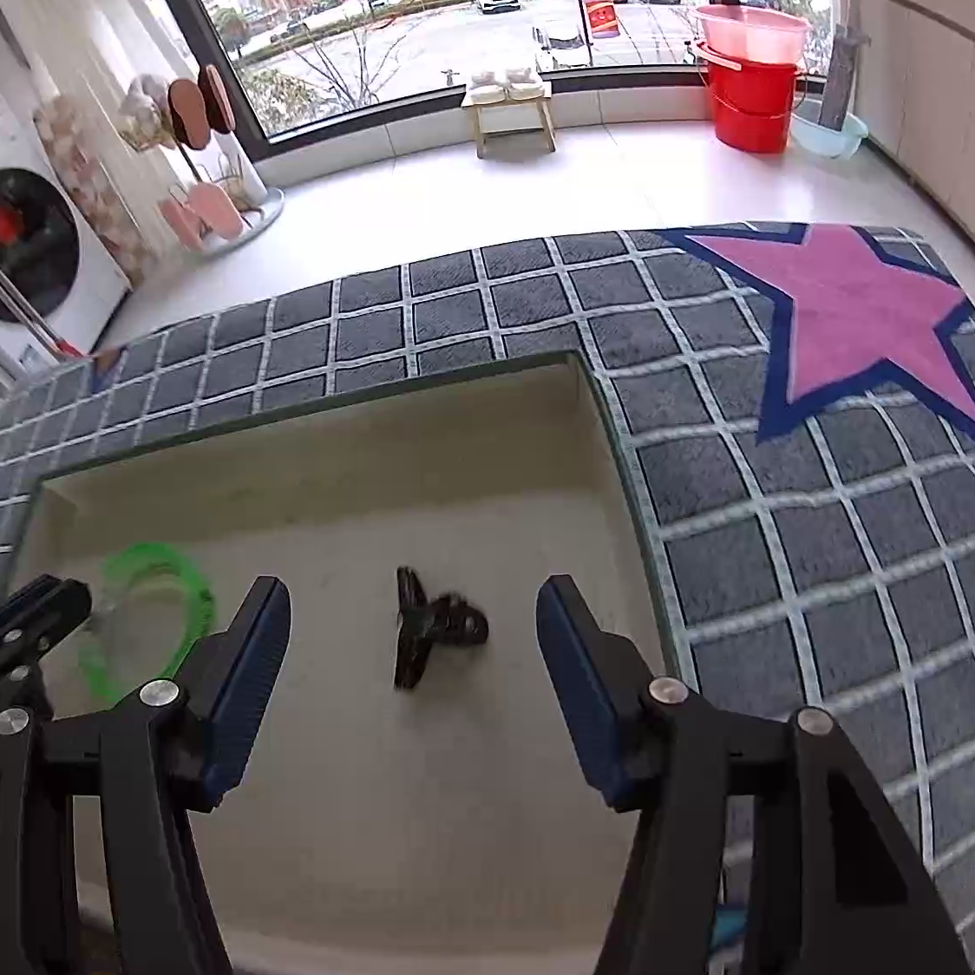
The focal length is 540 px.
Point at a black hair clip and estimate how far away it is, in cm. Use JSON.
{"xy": [435, 626], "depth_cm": 16.5}
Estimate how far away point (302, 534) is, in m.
0.22
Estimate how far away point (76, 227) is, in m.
1.39
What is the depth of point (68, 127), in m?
1.19
